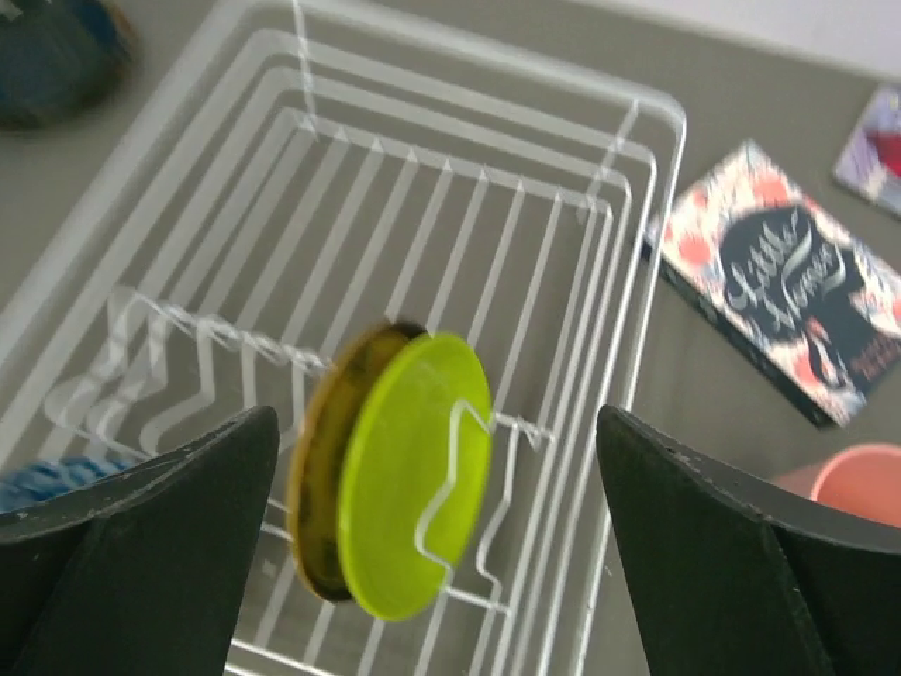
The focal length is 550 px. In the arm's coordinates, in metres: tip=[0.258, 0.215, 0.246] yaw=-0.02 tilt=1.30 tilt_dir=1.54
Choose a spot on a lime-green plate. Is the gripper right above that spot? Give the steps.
Lime-green plate: at (396, 461)
Where the gripper would land: (421, 503)
Offset right in the image ≈ -0.013 m
Offset up in the image ≈ 0.016 m
Image right, in the arm's axes = (cos(yaw), sin(yaw)) = (cos(-0.02), sin(-0.02)) = (1.000, -0.020)
Image up, in the arm's axes = (-sin(yaw), cos(yaw)) = (0.020, 1.000)
Move = offset right · image right + offset up · image up = -0.013 · (1.000, -0.020) + 0.016 · (0.020, 1.000) = (-0.013, 0.016) m
New position = tip + move = (0.258, 0.215) + (-0.013, 0.016) = (0.245, 0.231) m
Length of the move = √((-0.013)² + 0.016²) = 0.021 m
Lined up (within 0.02 m)? 0.021 ≥ 0.02, so no
